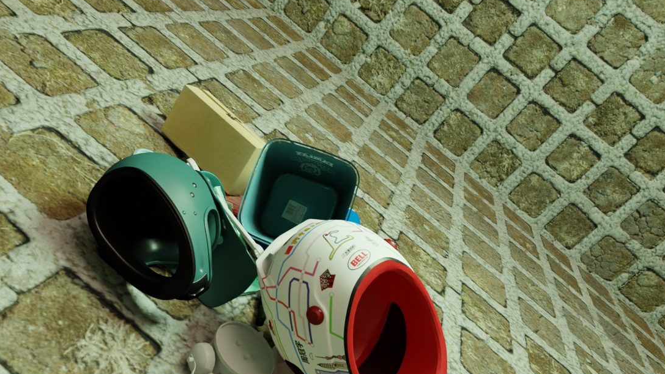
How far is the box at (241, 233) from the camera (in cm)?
103.1
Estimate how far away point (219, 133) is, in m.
1.192
